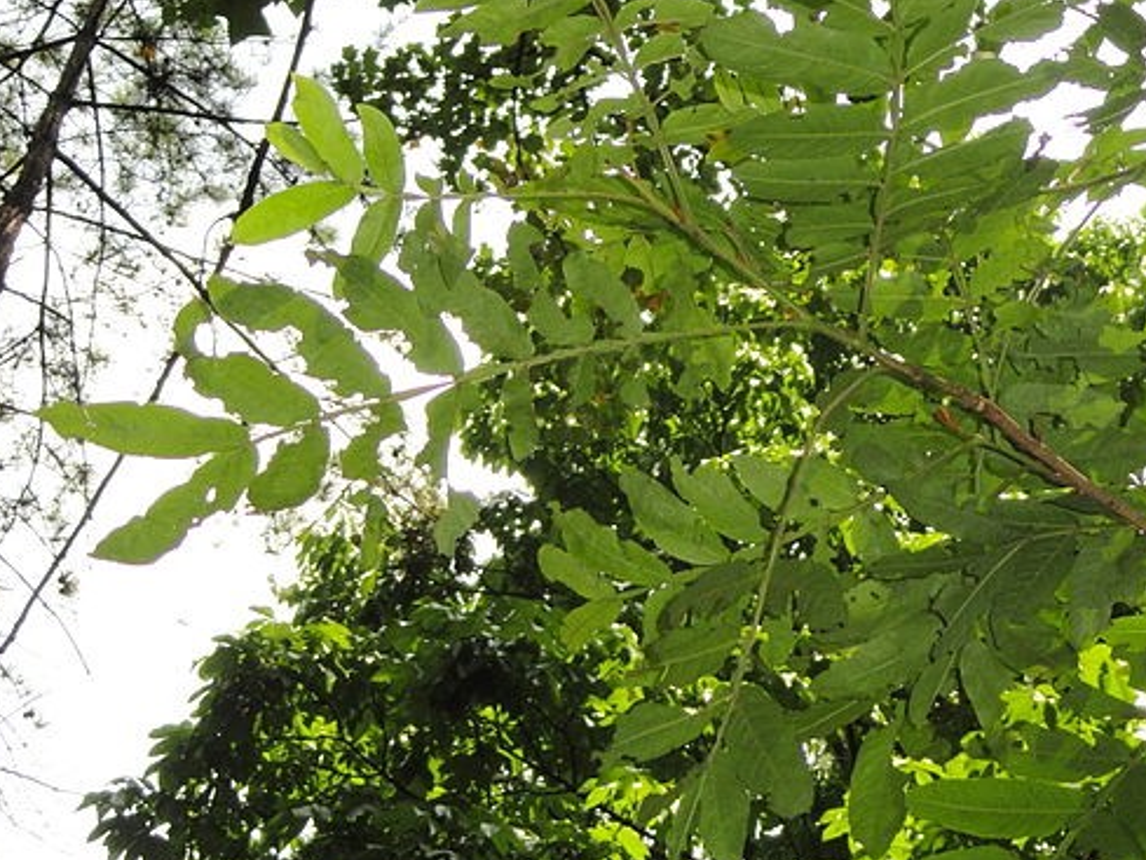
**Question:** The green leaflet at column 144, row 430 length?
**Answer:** It's about 3.1 inches long.

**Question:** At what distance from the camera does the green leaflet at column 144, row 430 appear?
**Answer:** Around 37.0 inches.

